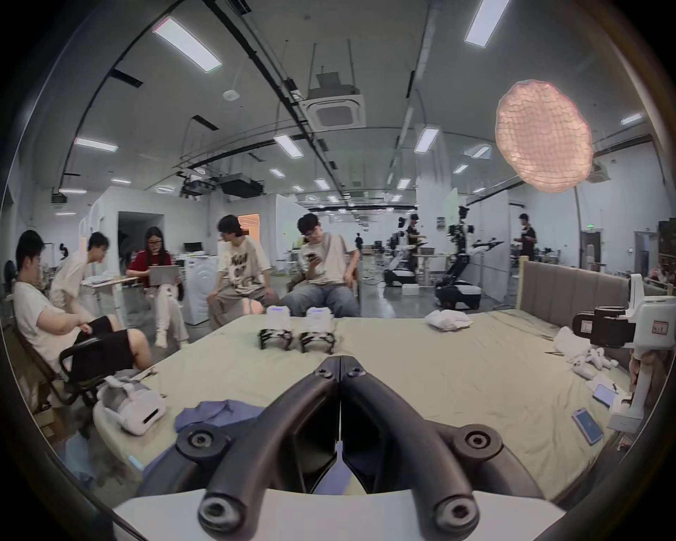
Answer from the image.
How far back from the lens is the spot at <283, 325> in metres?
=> Around 0.87 meters.
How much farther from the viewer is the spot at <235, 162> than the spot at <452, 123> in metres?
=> Around 1.75 meters.
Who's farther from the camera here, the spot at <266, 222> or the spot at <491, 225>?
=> The spot at <266, 222>.
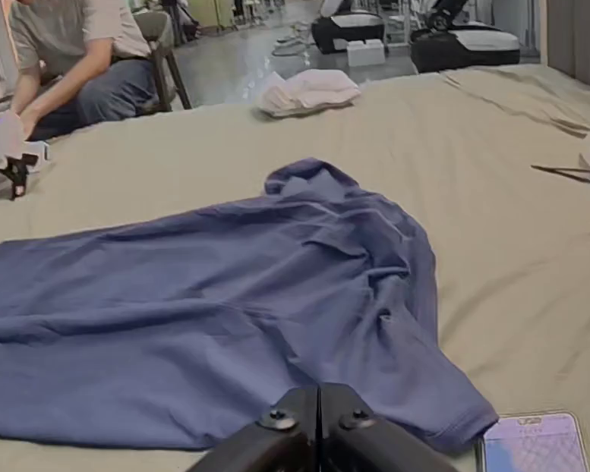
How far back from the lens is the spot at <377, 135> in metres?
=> Around 0.73 meters.
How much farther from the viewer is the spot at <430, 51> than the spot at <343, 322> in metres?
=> Around 2.01 meters.
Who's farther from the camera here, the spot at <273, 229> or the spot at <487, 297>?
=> The spot at <273, 229>.
